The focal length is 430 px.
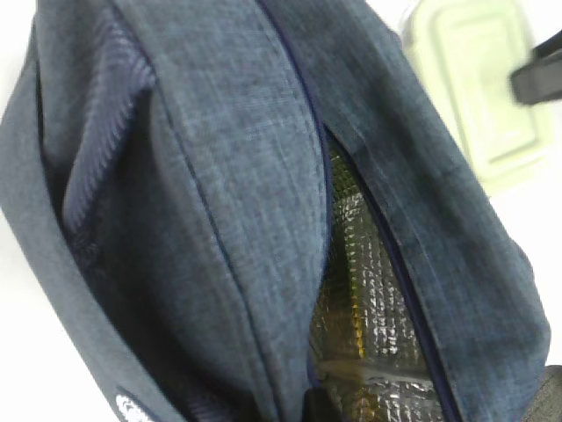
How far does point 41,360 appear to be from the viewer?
0.25 meters

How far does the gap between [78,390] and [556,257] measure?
42.8cm

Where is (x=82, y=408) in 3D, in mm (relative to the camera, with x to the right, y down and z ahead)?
(-116, 123, 253)

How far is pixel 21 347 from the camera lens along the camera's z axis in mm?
247

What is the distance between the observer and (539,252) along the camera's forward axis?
419mm

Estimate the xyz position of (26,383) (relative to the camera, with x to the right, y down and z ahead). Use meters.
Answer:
(-0.144, 0.105, 0.246)

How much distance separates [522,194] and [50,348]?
1.353 feet

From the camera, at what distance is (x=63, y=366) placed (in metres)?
0.25

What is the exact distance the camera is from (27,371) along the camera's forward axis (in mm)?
247

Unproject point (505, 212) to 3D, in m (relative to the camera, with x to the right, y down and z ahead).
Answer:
(0.208, 0.014, 0.405)

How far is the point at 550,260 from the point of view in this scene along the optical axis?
16.65 inches

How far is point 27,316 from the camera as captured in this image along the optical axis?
0.25 m

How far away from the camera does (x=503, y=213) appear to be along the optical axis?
0.41m

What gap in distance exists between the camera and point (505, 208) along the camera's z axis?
0.41 meters
